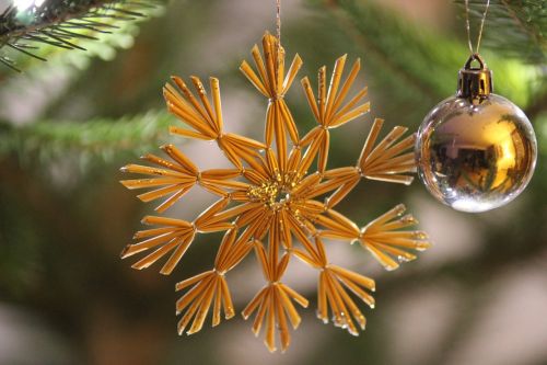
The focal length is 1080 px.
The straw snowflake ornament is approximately 9cm in width.
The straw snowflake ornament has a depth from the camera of 30cm.
